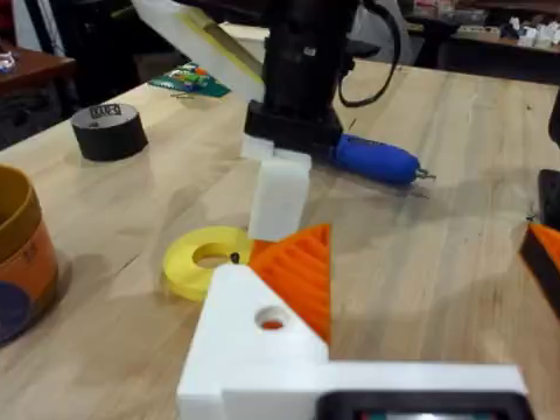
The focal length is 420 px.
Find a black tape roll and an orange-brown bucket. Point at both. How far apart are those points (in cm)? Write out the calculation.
Black tape roll: at (107, 124), depth ≈ 56.3 cm
Orange-brown bucket: at (6, 264), depth ≈ 30.6 cm
Difference in the image plane ≈ 16.6 cm
Depth difference = 56.3 − 30.6 = 25.7 cm
Distance = √(difference in the image plane² + depth difference²) = √(16.6² + 25.7²) = 30.6 cm
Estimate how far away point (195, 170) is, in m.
0.559
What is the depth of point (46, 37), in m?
2.292
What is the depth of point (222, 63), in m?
0.284
